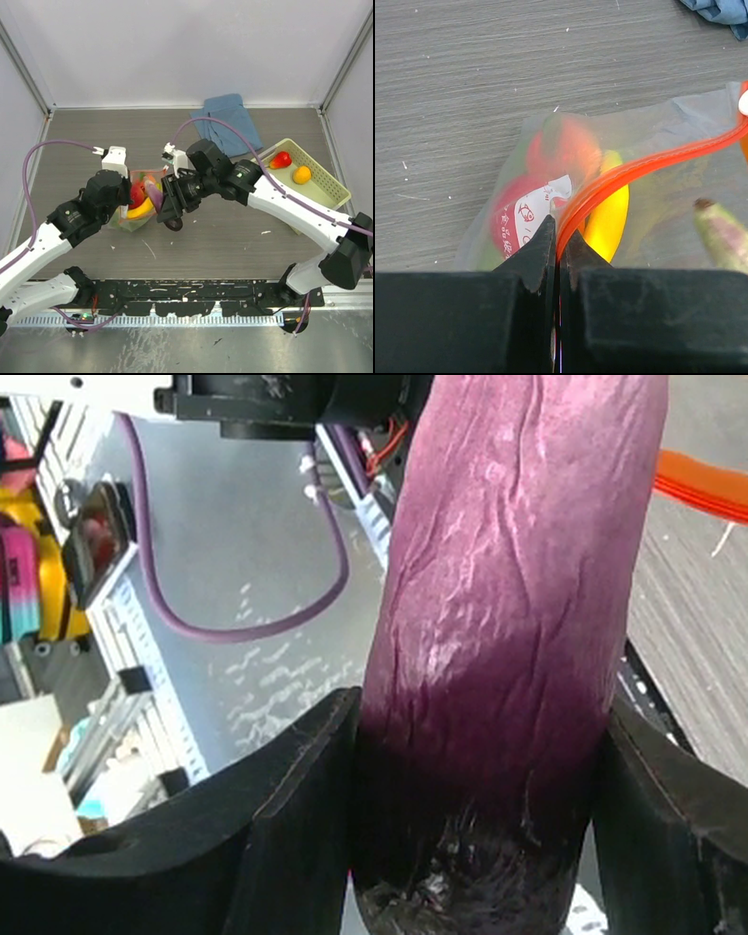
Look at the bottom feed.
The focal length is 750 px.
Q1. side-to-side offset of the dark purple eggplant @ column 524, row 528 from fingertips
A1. 0.8cm to the right.

